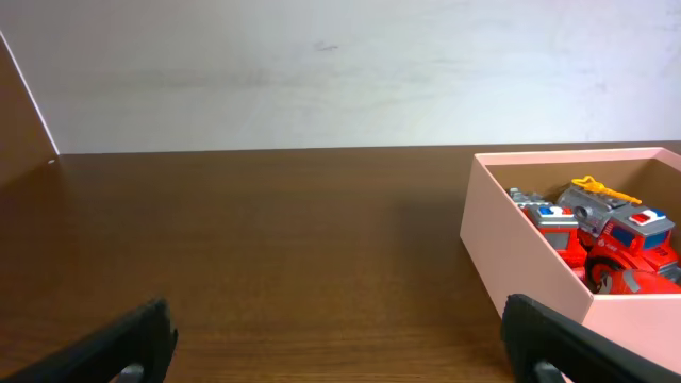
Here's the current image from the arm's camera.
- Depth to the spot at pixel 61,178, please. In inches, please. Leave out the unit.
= 22.3
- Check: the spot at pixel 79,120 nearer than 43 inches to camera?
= yes
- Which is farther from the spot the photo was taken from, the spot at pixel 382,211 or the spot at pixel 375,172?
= spot at pixel 375,172
